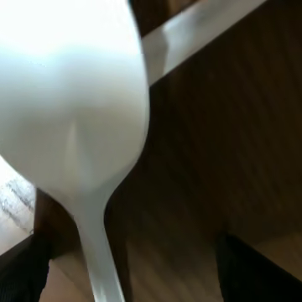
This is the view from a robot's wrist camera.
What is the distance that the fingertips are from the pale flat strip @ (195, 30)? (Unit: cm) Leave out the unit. 7.2
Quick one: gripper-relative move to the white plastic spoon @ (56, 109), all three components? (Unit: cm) left by 1.5, then up by 5.4, then back by 1.2
